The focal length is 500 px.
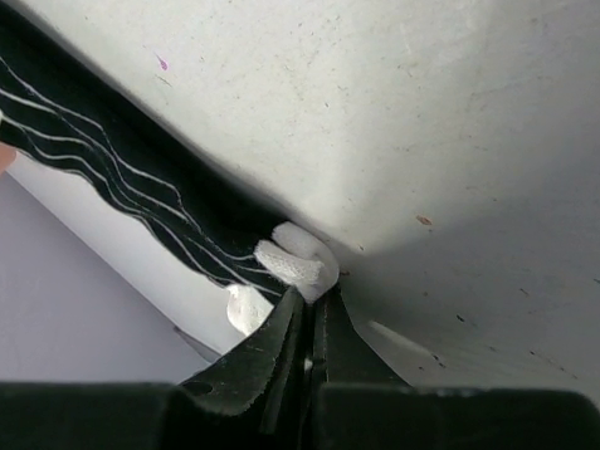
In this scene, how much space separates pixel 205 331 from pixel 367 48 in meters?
0.488

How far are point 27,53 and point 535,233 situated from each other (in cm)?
14.9

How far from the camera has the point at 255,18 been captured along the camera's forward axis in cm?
7.7

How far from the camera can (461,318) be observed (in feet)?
0.351

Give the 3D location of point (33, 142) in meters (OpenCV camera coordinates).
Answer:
(-0.093, -0.029, 0.179)

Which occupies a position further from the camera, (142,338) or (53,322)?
(142,338)

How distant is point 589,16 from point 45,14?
5.42 inches

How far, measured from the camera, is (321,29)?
0.069 meters

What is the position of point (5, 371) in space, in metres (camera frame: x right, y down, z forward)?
(-0.393, 0.196, 0.679)

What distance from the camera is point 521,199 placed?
67 mm

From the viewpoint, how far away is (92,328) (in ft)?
2.398

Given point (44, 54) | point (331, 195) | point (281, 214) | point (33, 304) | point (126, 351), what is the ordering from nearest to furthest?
1. point (331, 195)
2. point (281, 214)
3. point (44, 54)
4. point (33, 304)
5. point (126, 351)

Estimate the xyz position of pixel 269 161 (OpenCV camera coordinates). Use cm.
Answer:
(-0.7, -1.4, 11.2)

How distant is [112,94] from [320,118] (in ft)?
0.278

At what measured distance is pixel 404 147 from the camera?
76mm

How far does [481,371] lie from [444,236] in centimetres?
5.2

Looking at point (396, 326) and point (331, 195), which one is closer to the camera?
point (331, 195)

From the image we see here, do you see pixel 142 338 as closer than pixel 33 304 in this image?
No

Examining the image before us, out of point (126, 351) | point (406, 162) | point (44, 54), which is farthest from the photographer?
point (126, 351)

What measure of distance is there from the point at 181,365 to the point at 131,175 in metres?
0.707

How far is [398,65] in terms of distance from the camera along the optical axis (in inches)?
2.54

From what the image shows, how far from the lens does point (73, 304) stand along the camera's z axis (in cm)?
71.8

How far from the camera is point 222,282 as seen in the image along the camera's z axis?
181 mm
